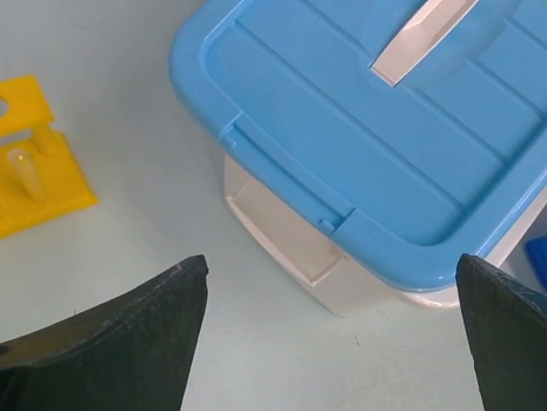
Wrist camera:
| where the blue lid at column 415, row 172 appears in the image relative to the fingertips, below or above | Above |
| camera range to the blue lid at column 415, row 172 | 26.9 centimeters |
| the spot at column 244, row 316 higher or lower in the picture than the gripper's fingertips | Lower |
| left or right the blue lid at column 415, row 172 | Right |
